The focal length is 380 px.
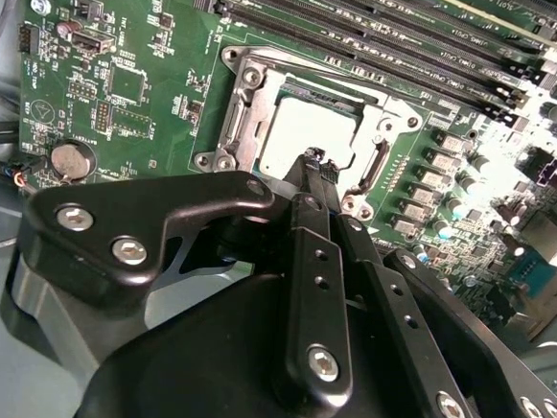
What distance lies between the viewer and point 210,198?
0.325 ft

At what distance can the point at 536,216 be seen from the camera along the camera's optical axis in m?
0.210

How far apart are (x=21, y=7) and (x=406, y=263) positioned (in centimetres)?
19.7

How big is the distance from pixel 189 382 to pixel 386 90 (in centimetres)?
16.0

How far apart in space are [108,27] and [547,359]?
27.1 cm

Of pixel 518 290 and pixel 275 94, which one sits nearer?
pixel 275 94

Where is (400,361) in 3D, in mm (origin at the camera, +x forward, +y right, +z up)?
(74, 24, -30)

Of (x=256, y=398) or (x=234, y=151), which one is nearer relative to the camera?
(x=256, y=398)

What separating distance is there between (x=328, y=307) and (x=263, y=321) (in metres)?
0.014

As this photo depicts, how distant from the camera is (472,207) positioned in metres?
0.210

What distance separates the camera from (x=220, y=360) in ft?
0.217

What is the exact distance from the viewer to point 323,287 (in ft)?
0.282

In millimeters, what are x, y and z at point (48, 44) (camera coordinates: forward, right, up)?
(176, -109, 78)

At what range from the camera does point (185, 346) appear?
0.216ft

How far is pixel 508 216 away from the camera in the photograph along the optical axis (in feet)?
0.664

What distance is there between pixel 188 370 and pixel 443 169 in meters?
0.170

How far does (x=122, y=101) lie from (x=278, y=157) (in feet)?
0.273

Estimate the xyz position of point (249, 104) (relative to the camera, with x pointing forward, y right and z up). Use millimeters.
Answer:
(182, -14, 50)

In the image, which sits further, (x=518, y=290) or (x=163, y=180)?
(x=518, y=290)

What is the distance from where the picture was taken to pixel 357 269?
4.08 inches

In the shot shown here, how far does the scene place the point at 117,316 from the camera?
7.0cm

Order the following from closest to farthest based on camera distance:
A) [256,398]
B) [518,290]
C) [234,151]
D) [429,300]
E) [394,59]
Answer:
[256,398] → [429,300] → [394,59] → [234,151] → [518,290]

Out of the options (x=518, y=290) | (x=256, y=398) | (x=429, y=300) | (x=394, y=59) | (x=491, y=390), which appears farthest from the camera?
(x=518, y=290)
